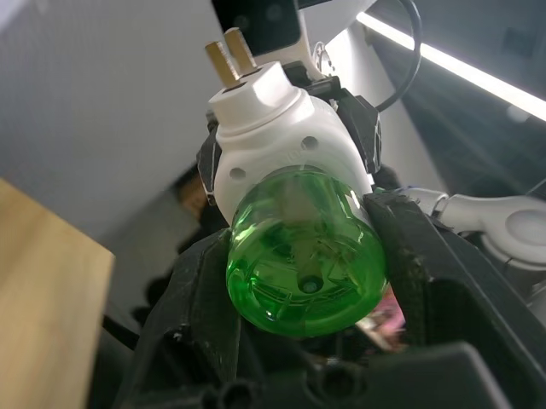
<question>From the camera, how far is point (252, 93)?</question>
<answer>Along the camera's viewing axis, point (252, 93) is 97 mm out.</answer>
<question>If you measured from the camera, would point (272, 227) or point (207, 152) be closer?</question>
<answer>Between point (272, 227) and point (207, 152), the one more in the foreground is point (272, 227).</answer>
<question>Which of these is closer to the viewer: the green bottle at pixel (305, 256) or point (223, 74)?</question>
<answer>For the green bottle at pixel (305, 256) versus point (223, 74), closer to the camera is the green bottle at pixel (305, 256).</answer>
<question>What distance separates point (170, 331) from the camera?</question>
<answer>Seen from the camera, point (170, 331) lies at a depth of 65 mm.</answer>
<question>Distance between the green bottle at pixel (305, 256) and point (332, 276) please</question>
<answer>The distance separating the green bottle at pixel (305, 256) and point (332, 276) is roughly 9 mm.</answer>
